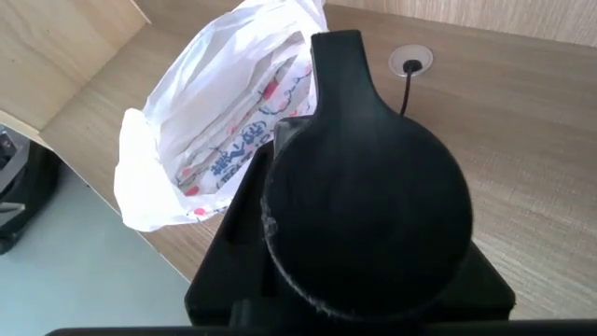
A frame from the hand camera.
Operator: Calculate the distance from the point at (547, 281) to the point at (166, 61). Answer in mm.
Robot: 658 mm
Operator: depth from camera for the point at (547, 281)
Answer in mm.
Robot: 267 mm
Operator: Looking at this photo, what's the depth of the point at (129, 179)? Answer in mm.
Robot: 347 mm
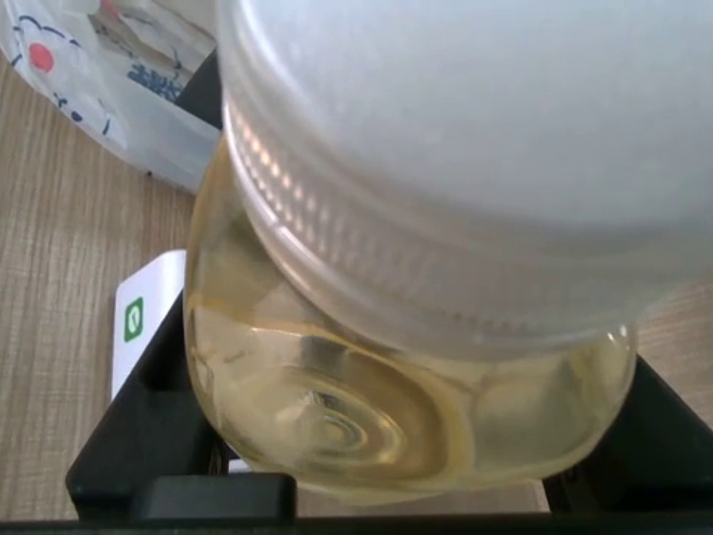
Operator: Calculate the distance from the point at (210, 452) to the point at (69, 61). Answer in mm.
Robot: 217 mm
Operator: depth from camera for the point at (302, 253)
Answer in mm.
Robot: 63 mm
Operator: Looking at this photo, what's the depth of the point at (168, 410)? Answer in mm.
Robot: 75 mm
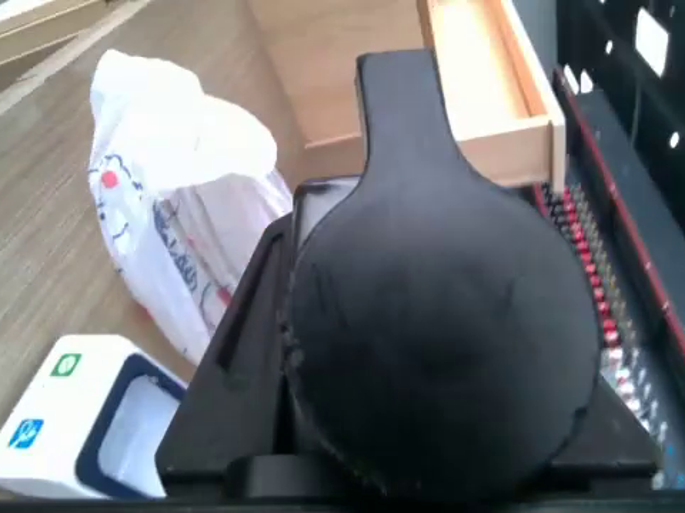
Operator: Calculate the distance from the point at (229, 228) to the point at (109, 150). Answer in mm.
Robot: 183 mm
Operator: depth from camera for the point at (229, 228)
Answer in mm.
Robot: 519 mm
Operator: Looking at this photo, what's the depth of the point at (288, 76)? Answer in mm.
Robot: 768 mm
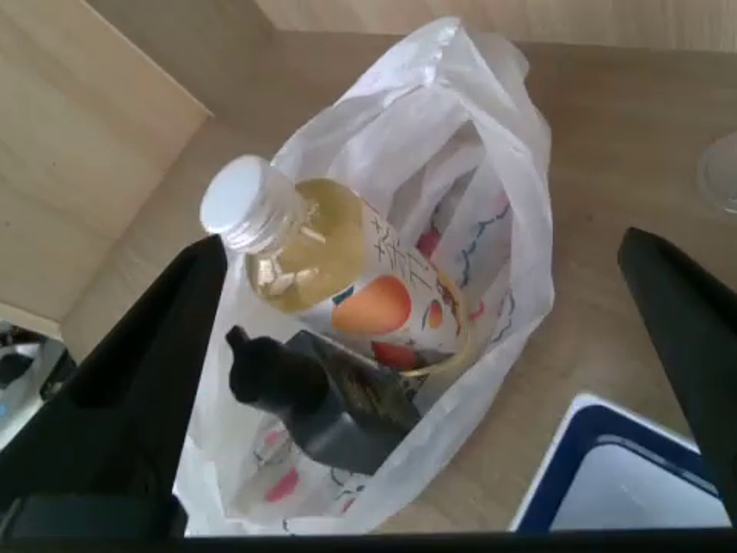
Operator: Calculate the distance from the point at (495, 297) to the point at (201, 149). Answer in mm.
Robot: 454 mm
Operator: depth from camera for the point at (495, 297)
Answer in mm.
Robot: 324 mm
Operator: Looking at this photo, what's the depth of the point at (142, 205)? Answer in mm.
Robot: 642 mm
